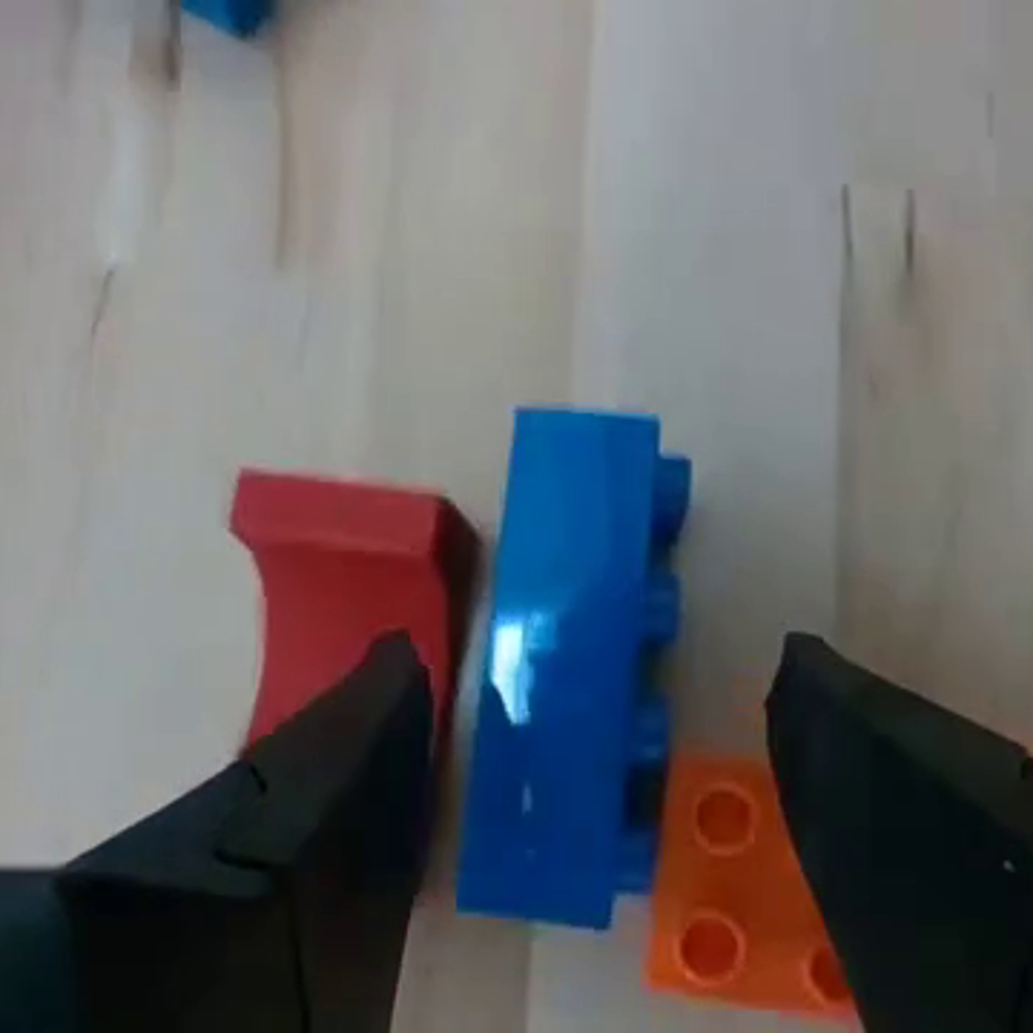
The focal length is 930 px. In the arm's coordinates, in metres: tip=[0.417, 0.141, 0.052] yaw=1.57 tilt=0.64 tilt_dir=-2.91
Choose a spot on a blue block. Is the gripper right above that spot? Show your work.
Blue block: at (555, 850)
Going straight down, the gripper lands at: (599, 689)
Error right in the image: about -0.006 m
Error up in the image: about -0.018 m
Image right, in the arm's axes = (cos(yaw), sin(yaw)) = (cos(1.57), sin(1.57)) = (0.001, 1.000)
Image up, in the arm's axes = (-sin(yaw), cos(yaw)) = (-1.000, 0.001)
Move = error right * image right + error up * image up = -0.006 * (0.001, 1.000) + (-0.018) * (-1.000, 0.001) = (0.018, -0.006) m
Target = tip + move = (0.417, 0.141) + (0.018, -0.006) = (0.435, 0.135) m
Length of the move = sqrt(0.018^2 + (-0.006)^2) = 0.019 m
Lined up (within 0.02 m)? 0.019 < 0.02, so yes
